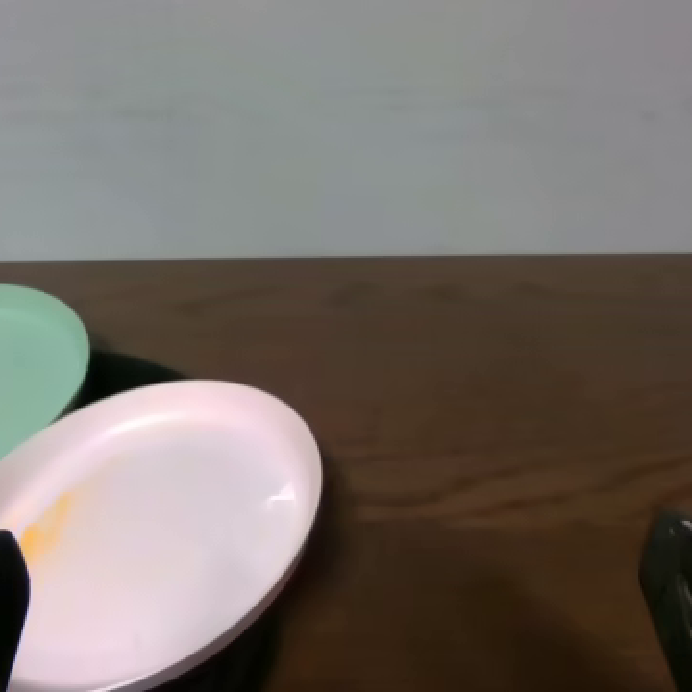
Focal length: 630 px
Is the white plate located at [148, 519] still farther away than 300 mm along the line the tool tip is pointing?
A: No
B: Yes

A

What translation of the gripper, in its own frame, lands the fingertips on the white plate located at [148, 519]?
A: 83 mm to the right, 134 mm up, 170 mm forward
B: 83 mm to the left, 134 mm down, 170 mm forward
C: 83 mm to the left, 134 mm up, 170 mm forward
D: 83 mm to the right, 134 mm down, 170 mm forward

B

